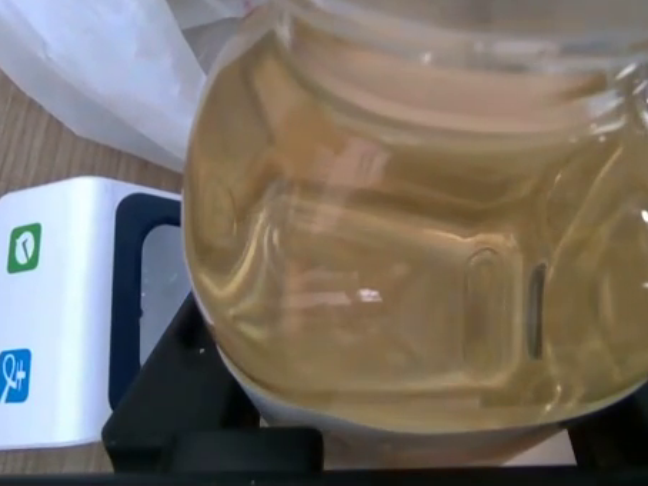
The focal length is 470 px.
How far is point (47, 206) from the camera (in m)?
0.18
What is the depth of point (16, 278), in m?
0.18
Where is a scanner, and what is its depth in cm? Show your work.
Location: (63, 315)
Endpoints: (70, 447), (98, 178)
Size in pixels = sqrt((98 - 70)^2 + (447 - 178)^2) = 270 px
Real size: about 9.8 cm
Distance from the camera = focal length * real size / size in pixels = 470 * 9.8 / 270 = 17.1 cm
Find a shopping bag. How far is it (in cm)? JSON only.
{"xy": [87, 57], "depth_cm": 17.5}
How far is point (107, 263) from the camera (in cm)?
17.6
